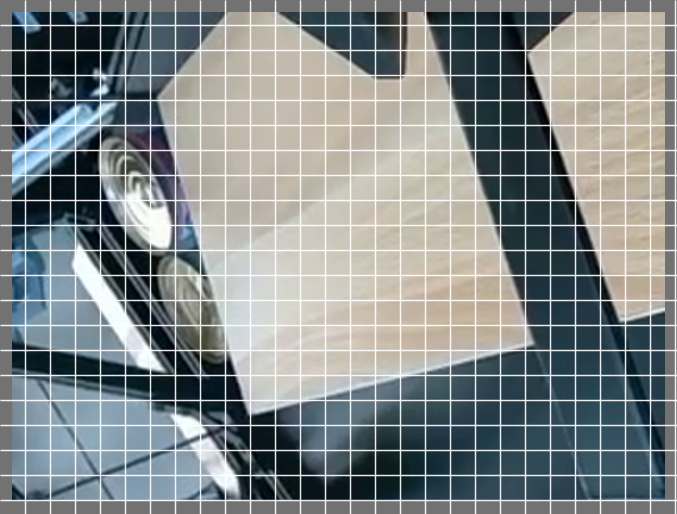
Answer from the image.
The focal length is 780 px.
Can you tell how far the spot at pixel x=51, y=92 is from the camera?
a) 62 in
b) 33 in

b)

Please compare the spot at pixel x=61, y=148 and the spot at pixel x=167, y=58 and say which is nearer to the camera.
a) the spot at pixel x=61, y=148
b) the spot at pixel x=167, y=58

b)

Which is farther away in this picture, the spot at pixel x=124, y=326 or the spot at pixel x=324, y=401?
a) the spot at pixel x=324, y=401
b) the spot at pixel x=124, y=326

b)

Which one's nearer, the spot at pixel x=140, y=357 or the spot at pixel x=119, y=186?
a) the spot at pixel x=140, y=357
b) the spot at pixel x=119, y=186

b)

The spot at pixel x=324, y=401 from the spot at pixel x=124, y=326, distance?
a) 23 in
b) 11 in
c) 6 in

b)

